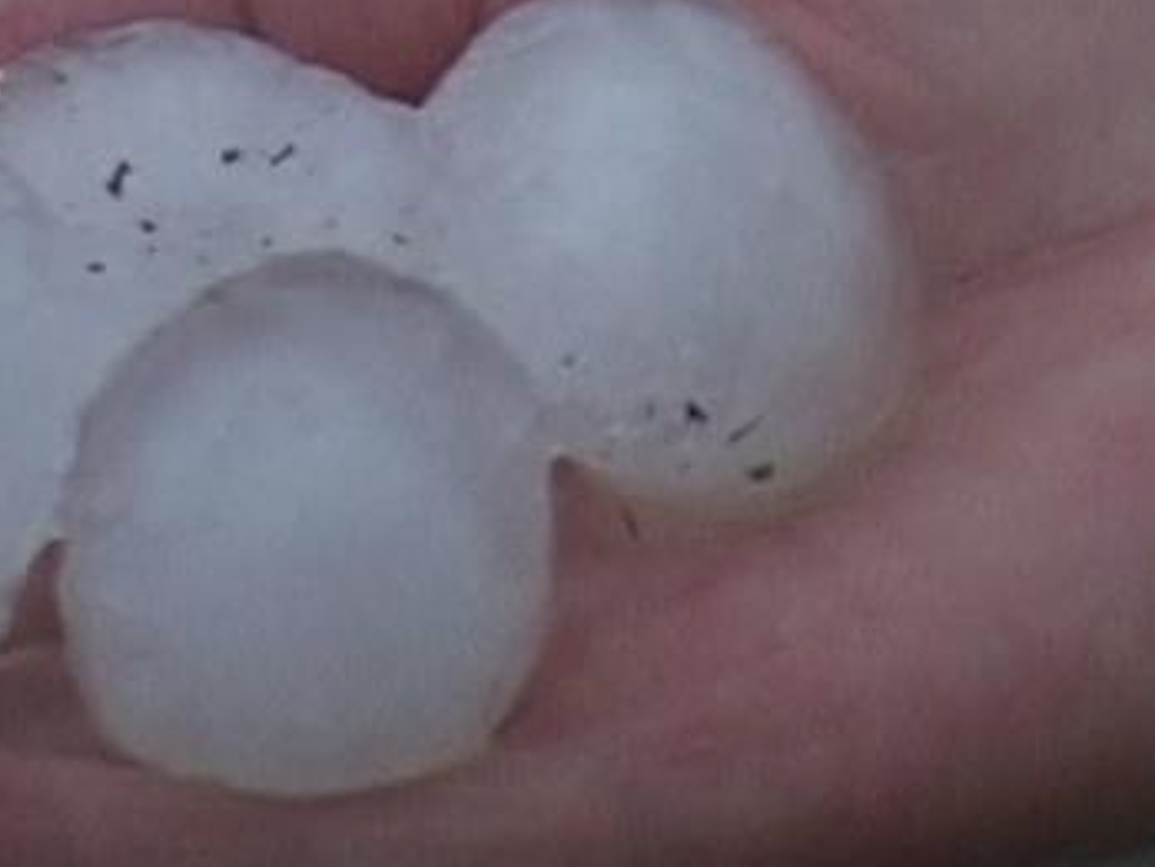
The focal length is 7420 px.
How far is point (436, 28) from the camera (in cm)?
66.0
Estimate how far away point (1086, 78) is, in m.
0.658
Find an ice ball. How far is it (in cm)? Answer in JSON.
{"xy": [307, 536], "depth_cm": 56.8}
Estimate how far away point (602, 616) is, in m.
0.594
